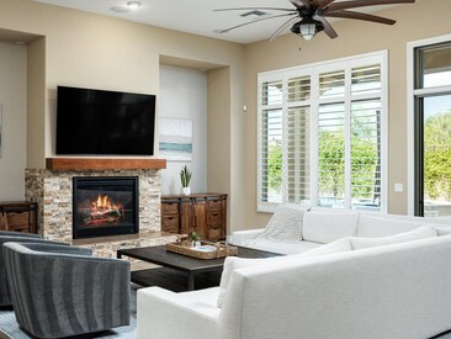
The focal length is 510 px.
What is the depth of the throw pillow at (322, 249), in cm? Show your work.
Edges: (300, 253), (351, 246)
Actual size ≈ 35.1 cm
Size in pixels = sqrt((351 - 300)^2 + (253 - 246)^2) = 51 px
Depth = focal length * actual size / size in pixels = 510 * 35.1 / 51 = 351.0 cm
